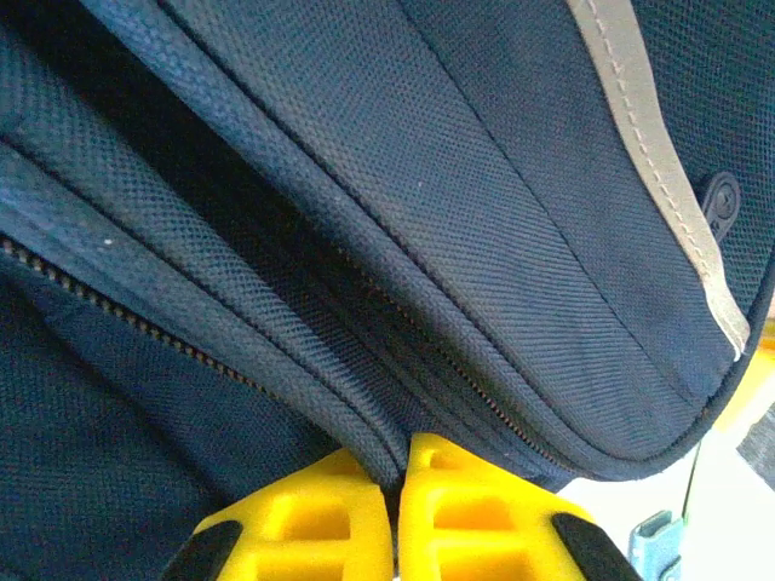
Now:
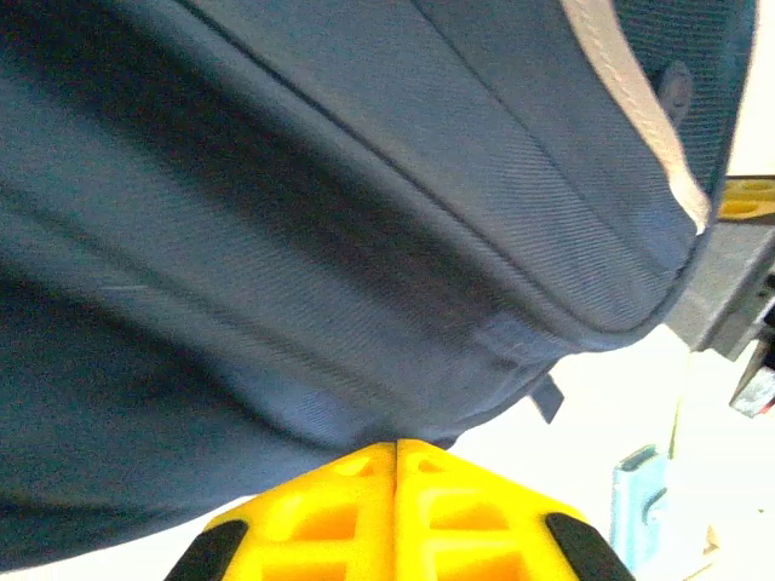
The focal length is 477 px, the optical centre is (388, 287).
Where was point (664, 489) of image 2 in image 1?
[678, 557]
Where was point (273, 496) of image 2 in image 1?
on the gripper
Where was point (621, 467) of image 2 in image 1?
[638, 532]
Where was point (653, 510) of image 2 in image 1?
[667, 576]
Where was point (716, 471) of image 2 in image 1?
[725, 541]
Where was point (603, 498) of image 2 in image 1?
hidden
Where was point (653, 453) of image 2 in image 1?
[669, 520]
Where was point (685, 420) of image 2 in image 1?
[699, 488]
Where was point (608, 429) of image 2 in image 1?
[629, 493]
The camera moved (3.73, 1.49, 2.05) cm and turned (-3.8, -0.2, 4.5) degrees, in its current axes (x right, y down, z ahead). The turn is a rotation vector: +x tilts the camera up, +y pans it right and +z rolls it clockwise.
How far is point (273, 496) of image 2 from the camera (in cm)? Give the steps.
In image 1: it moves with the camera, so can't triangulate
Estimated depth ≈ 7.0 cm
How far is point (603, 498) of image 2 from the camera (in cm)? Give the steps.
In image 1: hidden, so can't triangulate
Estimated depth ≈ 40.1 cm
